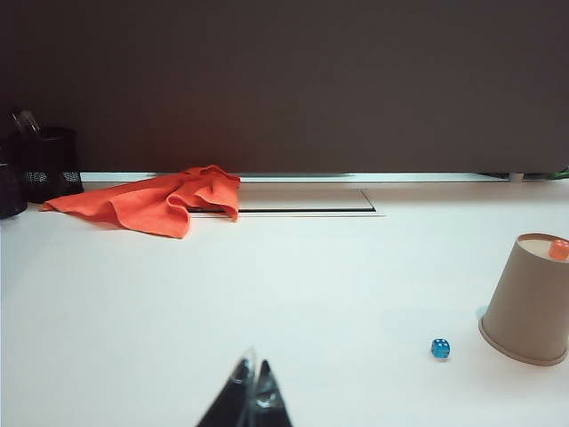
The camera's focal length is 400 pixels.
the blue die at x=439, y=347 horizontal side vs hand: Right.
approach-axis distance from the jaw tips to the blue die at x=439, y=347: 18.1 cm.
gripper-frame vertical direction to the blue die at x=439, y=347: Down.
